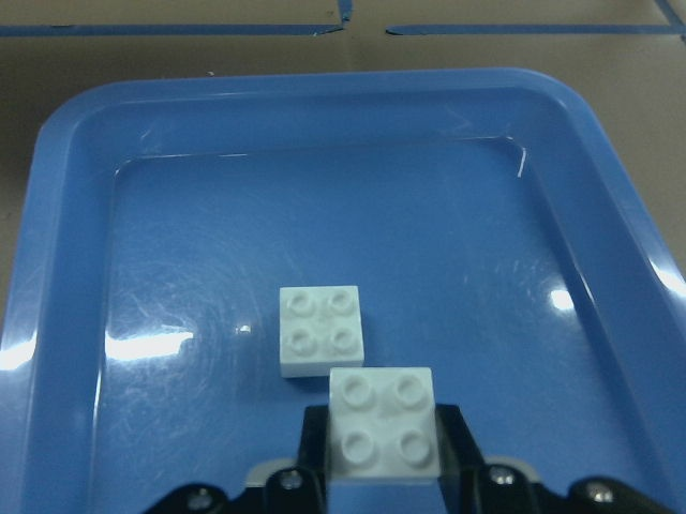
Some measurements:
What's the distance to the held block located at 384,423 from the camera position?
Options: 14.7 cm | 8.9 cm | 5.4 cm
14.7 cm
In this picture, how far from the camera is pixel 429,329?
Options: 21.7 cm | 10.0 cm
21.7 cm
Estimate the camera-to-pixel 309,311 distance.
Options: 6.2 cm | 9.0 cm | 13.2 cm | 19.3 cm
19.3 cm
